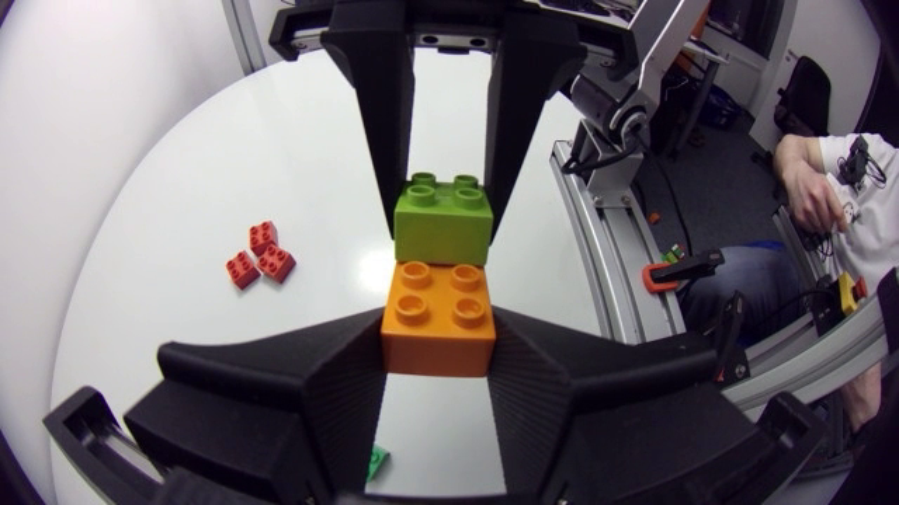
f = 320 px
- Take the green brick located at (441,212) as the reference point: in the frame, is the long orange plastic brick located at (438,331) up or down from it?
A) down
B) up
- A)
- Is the green brick located at (441,212) narrow enough for a 2 cm grip?
A) Yes
B) No
- B)
